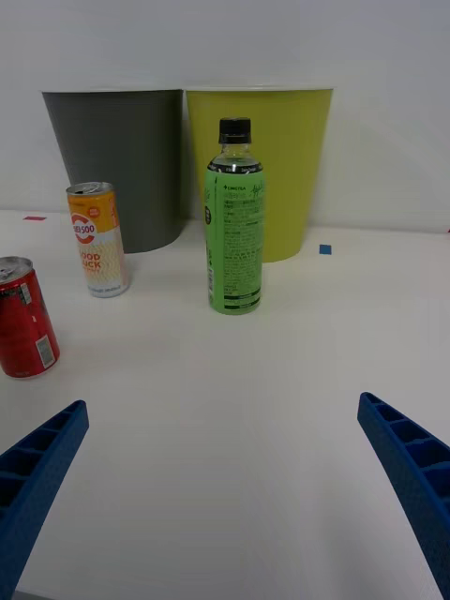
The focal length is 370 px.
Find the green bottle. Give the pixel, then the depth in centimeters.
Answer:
(234,219), 36.9 centimeters

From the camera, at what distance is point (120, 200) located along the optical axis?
0.533 meters

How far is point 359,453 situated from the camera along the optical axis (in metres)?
0.275

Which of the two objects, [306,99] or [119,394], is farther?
[306,99]

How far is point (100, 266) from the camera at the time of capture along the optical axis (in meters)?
0.445

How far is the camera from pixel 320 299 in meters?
0.462

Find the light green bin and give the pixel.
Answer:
(261,158)

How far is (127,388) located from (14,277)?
135mm

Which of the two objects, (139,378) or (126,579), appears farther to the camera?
(139,378)

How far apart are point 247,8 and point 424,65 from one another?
27.1cm

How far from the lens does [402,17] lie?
0.506 metres

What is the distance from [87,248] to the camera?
433mm

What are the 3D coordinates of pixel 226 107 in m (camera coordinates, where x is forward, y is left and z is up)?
(0.429, -0.003, 0.228)

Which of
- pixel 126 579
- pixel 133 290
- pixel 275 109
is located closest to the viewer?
pixel 126 579

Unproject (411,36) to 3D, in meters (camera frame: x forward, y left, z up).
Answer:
(0.516, -0.265, 0.375)

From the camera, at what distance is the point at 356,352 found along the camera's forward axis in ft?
1.229

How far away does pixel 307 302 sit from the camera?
0.456 meters

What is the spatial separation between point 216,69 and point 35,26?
30.0 cm

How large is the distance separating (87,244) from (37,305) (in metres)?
0.128
